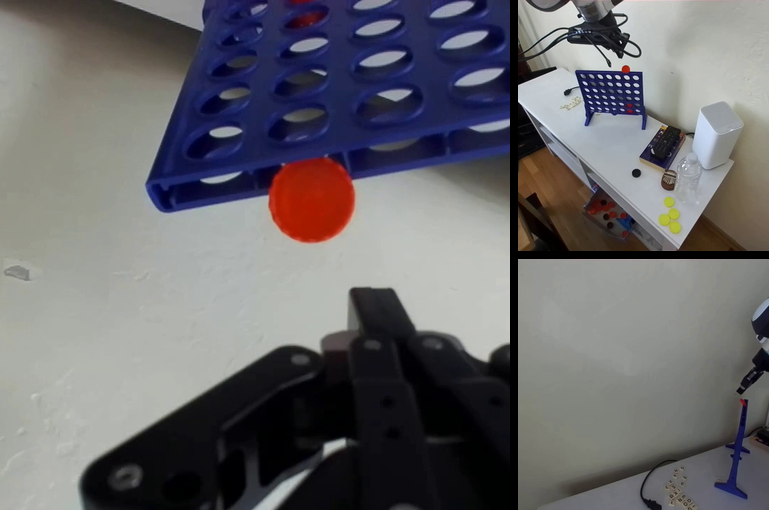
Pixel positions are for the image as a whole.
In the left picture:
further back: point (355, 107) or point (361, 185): point (361, 185)
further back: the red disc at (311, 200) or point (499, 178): point (499, 178)
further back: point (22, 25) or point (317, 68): point (22, 25)
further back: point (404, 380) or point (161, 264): point (161, 264)
